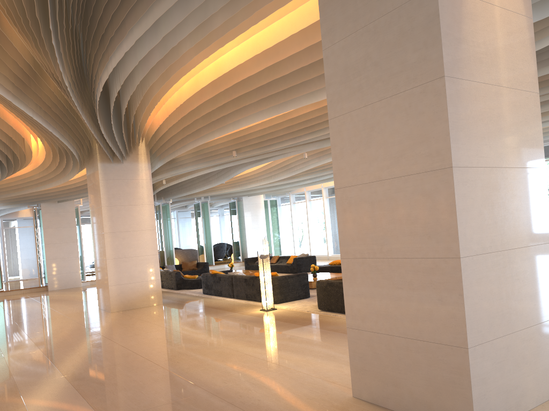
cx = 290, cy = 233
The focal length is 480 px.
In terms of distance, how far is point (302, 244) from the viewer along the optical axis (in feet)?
81.6

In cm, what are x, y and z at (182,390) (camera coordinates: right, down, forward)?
(-111, 162, 486)

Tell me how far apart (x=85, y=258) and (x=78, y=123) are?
19743 millimetres

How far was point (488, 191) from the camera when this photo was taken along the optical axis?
11.4ft

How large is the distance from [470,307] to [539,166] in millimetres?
1471

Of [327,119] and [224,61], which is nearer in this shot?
[224,61]

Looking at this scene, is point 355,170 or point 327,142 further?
point 327,142

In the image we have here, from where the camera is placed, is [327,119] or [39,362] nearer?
[39,362]

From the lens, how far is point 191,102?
27.6 ft

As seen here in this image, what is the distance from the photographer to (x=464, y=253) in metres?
3.27

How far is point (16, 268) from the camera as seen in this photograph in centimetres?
2505

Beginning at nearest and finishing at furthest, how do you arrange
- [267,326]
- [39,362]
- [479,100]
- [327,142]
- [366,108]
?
[479,100] → [366,108] → [39,362] → [267,326] → [327,142]

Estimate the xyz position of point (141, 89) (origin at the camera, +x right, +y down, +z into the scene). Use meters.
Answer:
(-2.28, -2.19, 7.24)

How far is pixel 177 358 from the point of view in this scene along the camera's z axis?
6.24 meters

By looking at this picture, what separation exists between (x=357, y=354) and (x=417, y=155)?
1.81 metres

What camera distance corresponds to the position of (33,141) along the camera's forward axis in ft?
41.3

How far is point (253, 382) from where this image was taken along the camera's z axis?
494 cm

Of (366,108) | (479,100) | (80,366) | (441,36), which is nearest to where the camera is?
(441,36)

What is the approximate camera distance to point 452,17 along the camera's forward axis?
3.33 m

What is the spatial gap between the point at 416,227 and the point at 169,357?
4.16m

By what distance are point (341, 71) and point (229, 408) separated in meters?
3.13

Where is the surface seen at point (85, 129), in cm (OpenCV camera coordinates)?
(-422, -212, 975)

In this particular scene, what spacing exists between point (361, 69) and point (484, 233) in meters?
1.64
